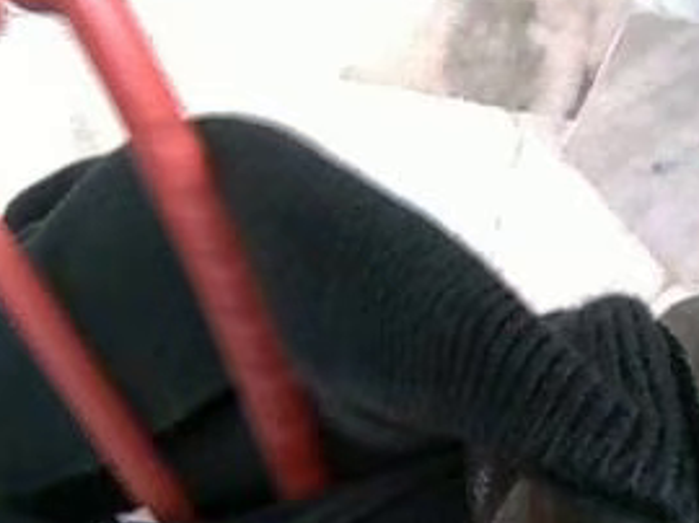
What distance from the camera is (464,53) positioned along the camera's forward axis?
0.962m

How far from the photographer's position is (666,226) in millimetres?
1007

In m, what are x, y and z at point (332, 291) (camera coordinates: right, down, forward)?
(-0.001, 0.003, 0.095)

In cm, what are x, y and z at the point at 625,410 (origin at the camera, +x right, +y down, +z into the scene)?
(1.8, 1.0, 6.6)

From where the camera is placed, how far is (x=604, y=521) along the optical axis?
60 millimetres

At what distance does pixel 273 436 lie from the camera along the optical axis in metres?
0.129

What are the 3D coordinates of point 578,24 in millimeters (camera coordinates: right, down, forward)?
(220, -225, 1010)

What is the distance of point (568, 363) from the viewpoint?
0.068m

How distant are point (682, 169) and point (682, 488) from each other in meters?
1.016

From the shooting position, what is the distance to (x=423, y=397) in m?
0.076

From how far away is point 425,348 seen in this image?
0.077m

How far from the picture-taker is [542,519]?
0.202ft

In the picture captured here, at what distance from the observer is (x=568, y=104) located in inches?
39.00
